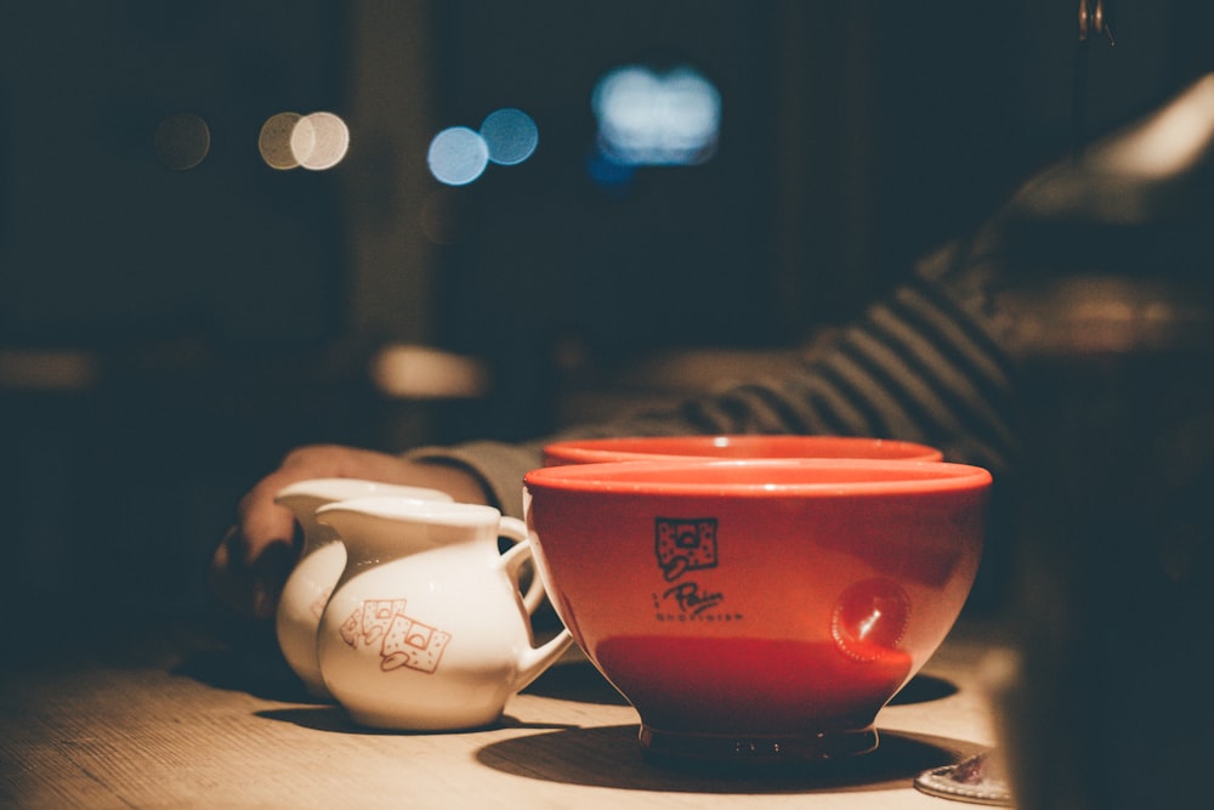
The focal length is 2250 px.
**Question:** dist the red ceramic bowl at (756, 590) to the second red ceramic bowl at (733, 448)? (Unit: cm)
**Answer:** approx. 20.8cm

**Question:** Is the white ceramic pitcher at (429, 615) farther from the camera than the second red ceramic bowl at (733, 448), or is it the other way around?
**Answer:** the second red ceramic bowl

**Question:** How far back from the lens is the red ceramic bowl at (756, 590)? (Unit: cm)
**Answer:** approx. 62.7cm

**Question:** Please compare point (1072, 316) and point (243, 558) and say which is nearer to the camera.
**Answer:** point (1072, 316)

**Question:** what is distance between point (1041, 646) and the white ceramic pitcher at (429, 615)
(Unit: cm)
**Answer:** approx. 26.9cm

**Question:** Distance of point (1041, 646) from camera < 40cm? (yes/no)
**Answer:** no

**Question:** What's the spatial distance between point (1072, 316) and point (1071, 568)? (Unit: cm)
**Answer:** approx. 5.6cm

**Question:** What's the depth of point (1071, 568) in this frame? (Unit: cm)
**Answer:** approx. 49.3cm

